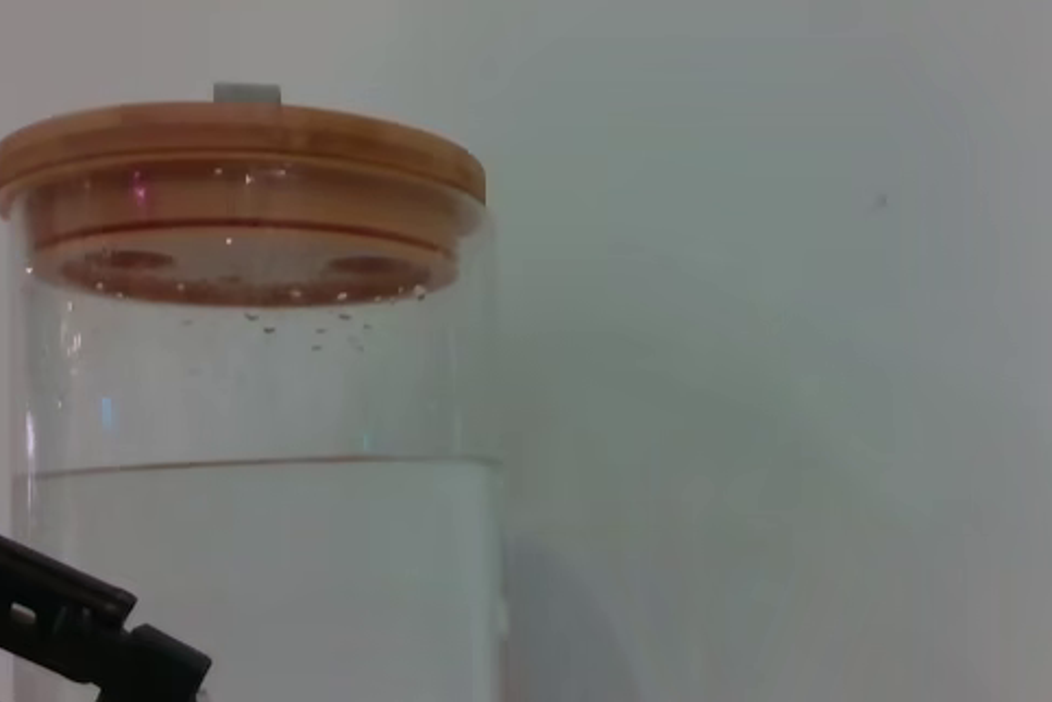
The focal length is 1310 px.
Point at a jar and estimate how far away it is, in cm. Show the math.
Location: (255, 415)
Edges: (14, 521), (497, 492)
Span in the image = sqrt((497 - 14)^2 + (521 - 492)^2) = 484 px
Physical span: about 14.0 cm
Depth = focal length * physical span / span in the image = 1310 * 14.0 / 484 = 37.9 cm
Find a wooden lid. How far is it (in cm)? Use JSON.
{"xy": [131, 134], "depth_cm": 36.3}
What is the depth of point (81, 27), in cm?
69.6
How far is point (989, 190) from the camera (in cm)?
44.3
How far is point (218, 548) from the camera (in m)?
0.362
